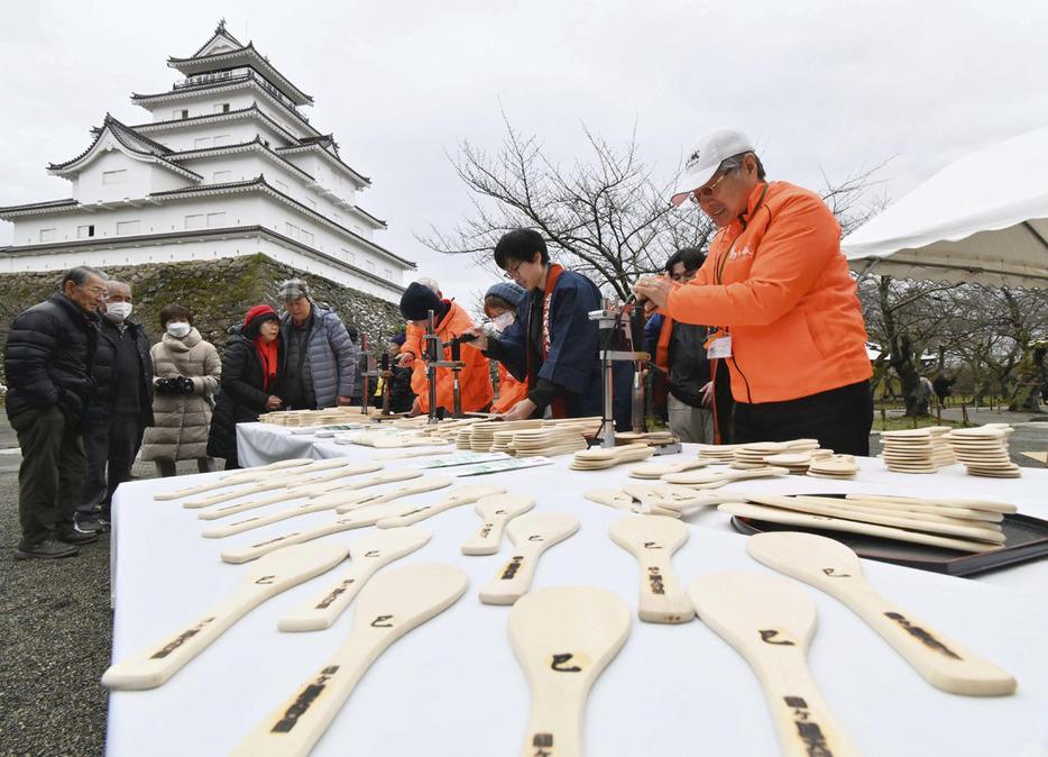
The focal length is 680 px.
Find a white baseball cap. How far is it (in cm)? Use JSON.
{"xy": [708, 160], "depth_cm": 172.4}
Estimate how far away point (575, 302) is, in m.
2.24
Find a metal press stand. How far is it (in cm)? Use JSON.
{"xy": [623, 352], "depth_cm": 177.5}
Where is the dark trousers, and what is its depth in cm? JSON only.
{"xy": [811, 419], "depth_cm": 167.1}
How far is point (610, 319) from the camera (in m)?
1.76
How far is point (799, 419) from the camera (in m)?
1.69
